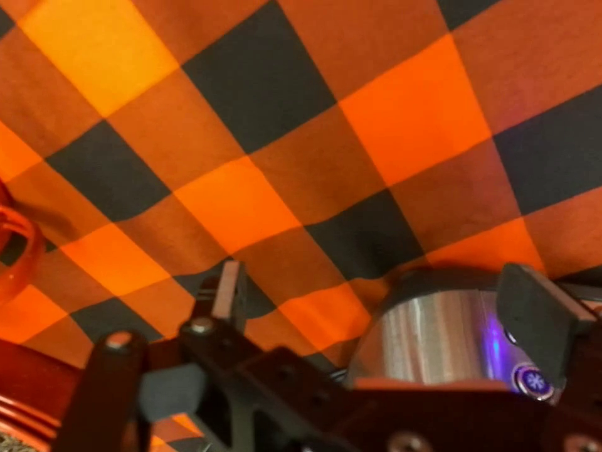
pixel (453, 43) vs pixel (347, 175) farther ... pixel (347, 175)
depth at pixel (162, 145) ... 7.1 inches
Distance (pixel (453, 43), pixel (277, 323)) ... 6.1 inches
pixel (277, 323) depth estimate ... 9.4 inches
pixel (414, 234) distance from pixel (162, 145) ... 4.3 inches
depth of pixel (343, 90) ... 6.2 inches
